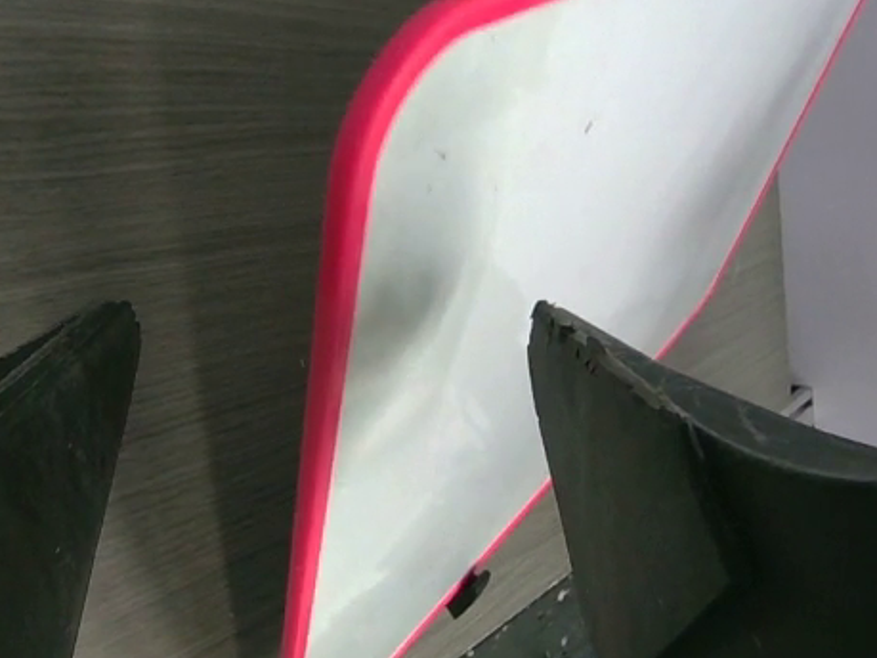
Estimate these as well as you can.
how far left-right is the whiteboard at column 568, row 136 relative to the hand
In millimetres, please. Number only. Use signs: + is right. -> 56
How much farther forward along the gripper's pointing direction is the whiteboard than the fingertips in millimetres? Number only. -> 47
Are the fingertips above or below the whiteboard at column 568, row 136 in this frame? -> below
